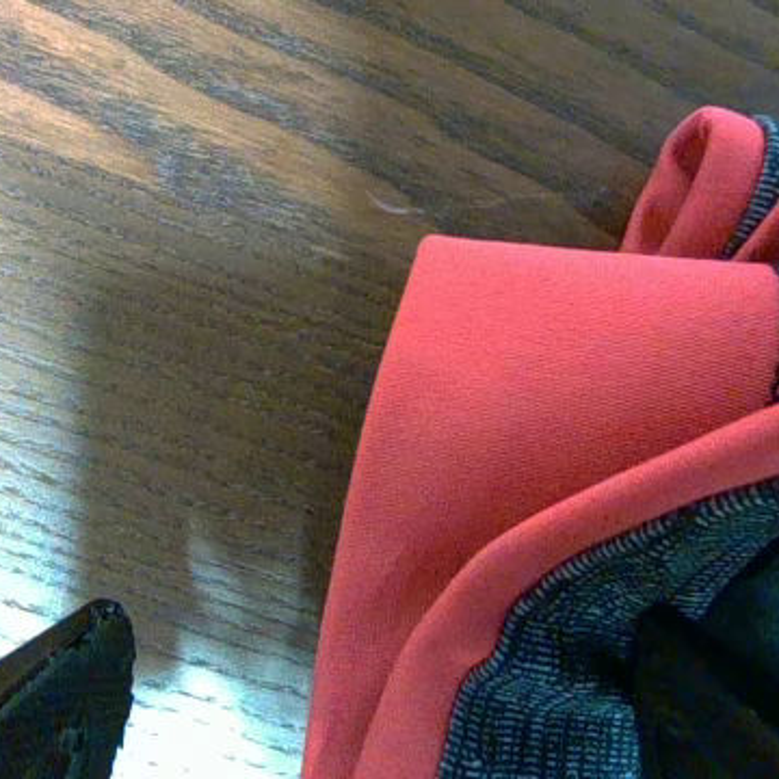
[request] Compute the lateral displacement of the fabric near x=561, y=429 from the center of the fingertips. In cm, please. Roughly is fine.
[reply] Right: 2 cm
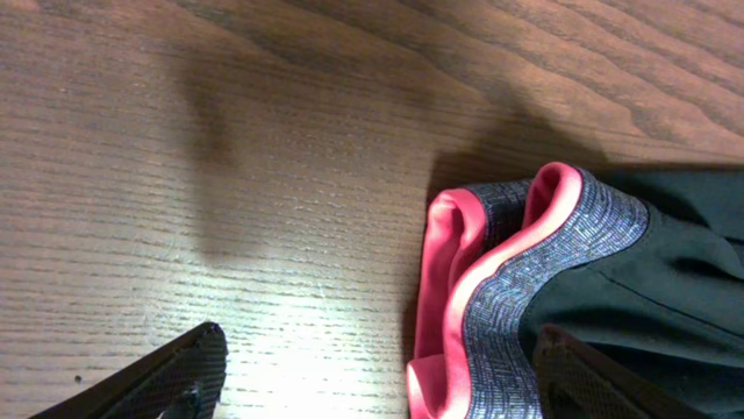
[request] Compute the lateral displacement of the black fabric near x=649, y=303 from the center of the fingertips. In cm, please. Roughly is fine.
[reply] Right: 14 cm
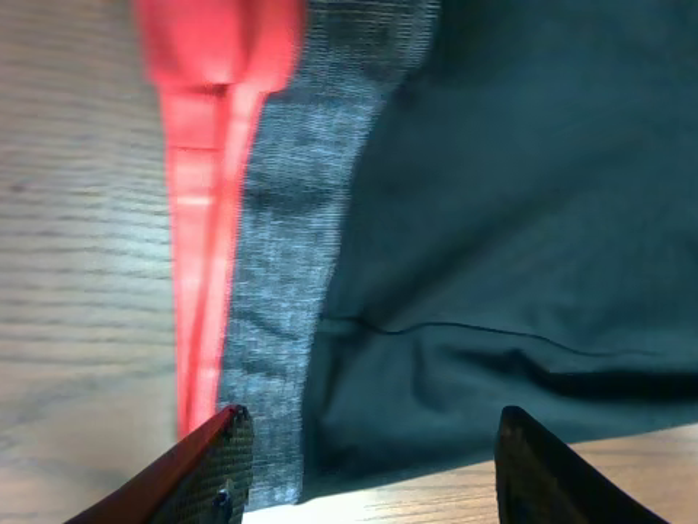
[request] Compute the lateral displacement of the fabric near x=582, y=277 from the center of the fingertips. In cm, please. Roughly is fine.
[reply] Right: 10 cm
